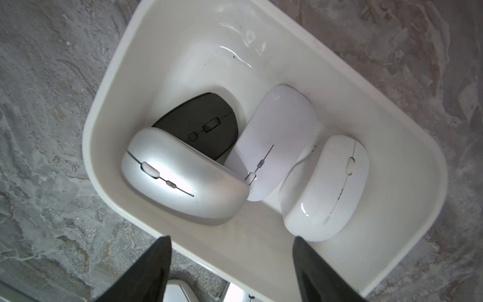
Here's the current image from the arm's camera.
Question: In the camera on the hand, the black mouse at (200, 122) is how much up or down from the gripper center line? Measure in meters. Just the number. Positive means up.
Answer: +0.041

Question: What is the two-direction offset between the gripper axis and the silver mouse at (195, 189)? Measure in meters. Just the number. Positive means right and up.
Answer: -0.030, +0.003

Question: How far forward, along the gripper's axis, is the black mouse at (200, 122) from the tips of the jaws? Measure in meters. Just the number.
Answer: 0.082

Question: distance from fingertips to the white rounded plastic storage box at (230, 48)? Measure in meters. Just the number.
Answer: 0.154

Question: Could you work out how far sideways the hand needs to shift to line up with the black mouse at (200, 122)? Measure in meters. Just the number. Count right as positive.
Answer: -0.030

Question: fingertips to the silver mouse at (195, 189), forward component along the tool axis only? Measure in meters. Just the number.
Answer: 0.042

